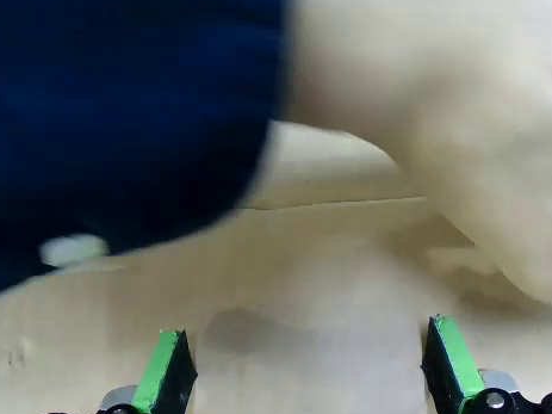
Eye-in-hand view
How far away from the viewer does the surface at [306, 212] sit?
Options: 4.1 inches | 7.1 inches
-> 7.1 inches
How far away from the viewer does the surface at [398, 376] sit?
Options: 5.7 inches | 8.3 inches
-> 5.7 inches
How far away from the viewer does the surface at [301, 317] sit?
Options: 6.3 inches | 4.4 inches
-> 6.3 inches
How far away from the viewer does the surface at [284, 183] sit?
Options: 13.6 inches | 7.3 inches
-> 7.3 inches
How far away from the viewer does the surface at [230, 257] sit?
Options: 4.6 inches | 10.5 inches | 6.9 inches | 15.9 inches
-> 6.9 inches
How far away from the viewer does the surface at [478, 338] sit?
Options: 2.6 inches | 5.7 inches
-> 5.7 inches
